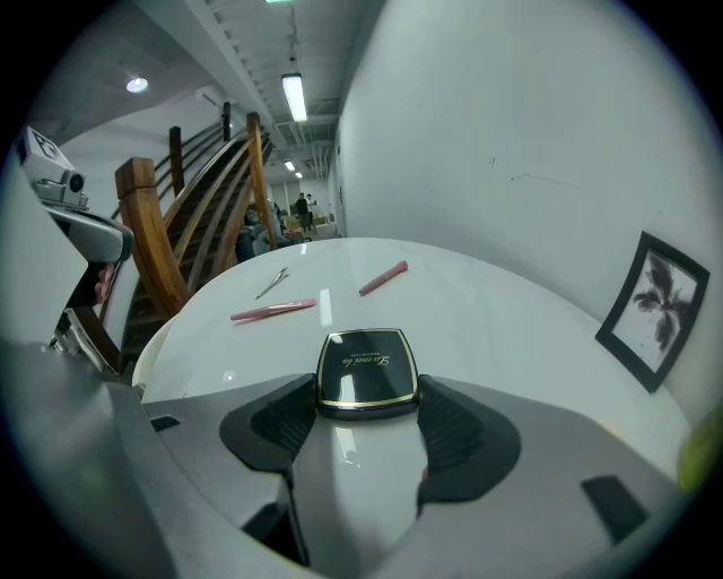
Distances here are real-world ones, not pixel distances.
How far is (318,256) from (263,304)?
21.2cm

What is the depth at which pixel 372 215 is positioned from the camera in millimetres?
1264

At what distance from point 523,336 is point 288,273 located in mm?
378

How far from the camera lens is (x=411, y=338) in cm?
15.9

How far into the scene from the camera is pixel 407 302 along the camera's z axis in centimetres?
21.1

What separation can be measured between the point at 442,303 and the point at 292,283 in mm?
235

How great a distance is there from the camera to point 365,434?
8.7 cm

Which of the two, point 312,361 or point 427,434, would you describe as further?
point 312,361

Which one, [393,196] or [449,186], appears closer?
[449,186]

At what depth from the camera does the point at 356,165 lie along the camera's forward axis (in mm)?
1497

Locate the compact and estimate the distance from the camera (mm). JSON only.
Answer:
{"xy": [364, 362], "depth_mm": 104}

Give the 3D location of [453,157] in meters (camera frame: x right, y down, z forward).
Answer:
(0.239, -0.382, 0.377)

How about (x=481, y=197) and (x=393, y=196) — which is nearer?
(x=481, y=197)

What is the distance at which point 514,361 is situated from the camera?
12.2 cm

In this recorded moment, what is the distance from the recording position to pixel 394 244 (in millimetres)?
453

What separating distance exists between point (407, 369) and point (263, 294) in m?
0.244

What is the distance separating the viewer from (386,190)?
891 millimetres

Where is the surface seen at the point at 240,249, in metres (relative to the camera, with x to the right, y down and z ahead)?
(-1.483, -0.513, 1.685)
